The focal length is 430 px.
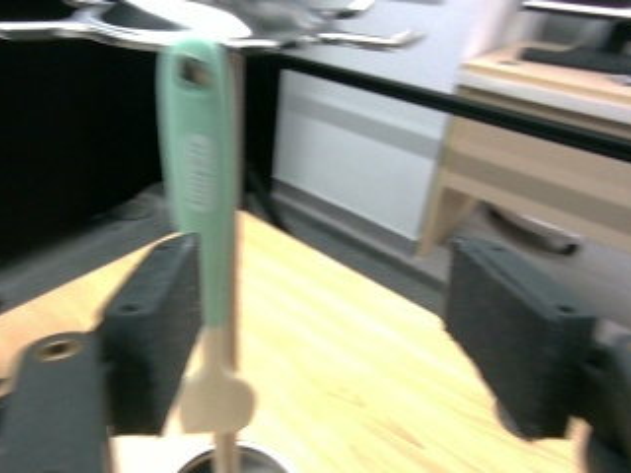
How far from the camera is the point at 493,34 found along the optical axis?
4.770ft

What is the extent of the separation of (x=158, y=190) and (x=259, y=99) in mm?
643

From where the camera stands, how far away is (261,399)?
1.524 ft

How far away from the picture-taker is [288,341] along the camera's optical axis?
21.06 inches

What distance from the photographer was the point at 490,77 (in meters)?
1.291

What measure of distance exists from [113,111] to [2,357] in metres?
1.200

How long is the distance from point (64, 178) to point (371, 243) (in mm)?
1194

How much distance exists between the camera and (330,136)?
172.5cm

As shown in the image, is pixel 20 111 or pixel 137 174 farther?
pixel 137 174

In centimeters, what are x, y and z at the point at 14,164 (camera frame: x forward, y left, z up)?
(126.5, 93.5, 22.4)

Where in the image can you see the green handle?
[196,178]

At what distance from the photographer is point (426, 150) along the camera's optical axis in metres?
1.507

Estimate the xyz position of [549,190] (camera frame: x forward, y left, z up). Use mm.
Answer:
(1362, -716, 143)

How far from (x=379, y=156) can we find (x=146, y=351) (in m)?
1.614

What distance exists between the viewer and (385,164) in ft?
5.336

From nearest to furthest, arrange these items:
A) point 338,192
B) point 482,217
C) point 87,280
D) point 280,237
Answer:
1. point 87,280
2. point 280,237
3. point 338,192
4. point 482,217

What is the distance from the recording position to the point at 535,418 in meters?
0.075
